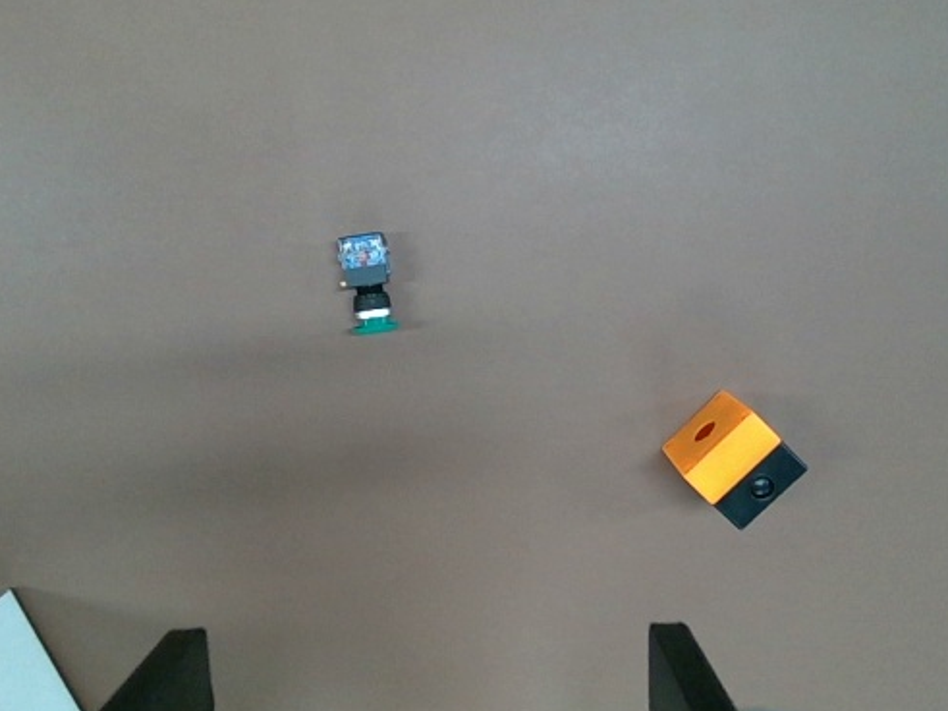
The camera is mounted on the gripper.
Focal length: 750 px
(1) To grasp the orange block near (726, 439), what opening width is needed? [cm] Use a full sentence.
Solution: In reality, the orange block near (726, 439) is 7 cm wide.
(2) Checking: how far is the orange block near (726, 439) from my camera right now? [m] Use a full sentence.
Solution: From the lens, the orange block near (726, 439) is about 0.56 m away.
